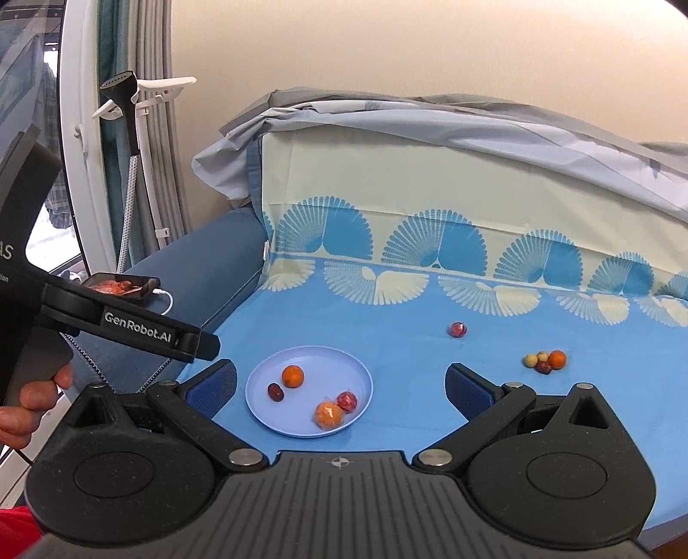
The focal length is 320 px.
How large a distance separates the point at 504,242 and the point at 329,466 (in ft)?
2.729

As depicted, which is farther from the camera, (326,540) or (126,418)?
(126,418)

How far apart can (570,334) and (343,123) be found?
744 millimetres

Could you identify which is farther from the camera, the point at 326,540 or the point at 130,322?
the point at 130,322

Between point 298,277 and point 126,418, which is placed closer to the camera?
point 126,418

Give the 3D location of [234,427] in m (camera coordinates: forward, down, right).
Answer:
(0.432, 0.209, -0.162)

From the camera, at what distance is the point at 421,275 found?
0.819 metres

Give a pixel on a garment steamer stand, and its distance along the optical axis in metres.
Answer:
(129, 112), 0.674 metres

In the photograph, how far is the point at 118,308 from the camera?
126 mm

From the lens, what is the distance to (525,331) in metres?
0.611

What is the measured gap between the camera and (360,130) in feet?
2.478

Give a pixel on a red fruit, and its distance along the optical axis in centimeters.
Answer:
(457,329), 60.8 centimeters

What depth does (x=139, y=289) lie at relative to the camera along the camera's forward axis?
0.467m

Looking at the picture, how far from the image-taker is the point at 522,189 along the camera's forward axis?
27.65 inches

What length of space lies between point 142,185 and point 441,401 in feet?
3.339

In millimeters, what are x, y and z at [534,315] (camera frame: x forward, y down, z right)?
(655, 64, 449)

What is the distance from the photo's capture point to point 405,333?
0.640 meters

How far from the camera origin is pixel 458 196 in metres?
0.752

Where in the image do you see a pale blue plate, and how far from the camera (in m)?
(348, 363), 0.542 m

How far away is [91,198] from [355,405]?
119.7 centimetres
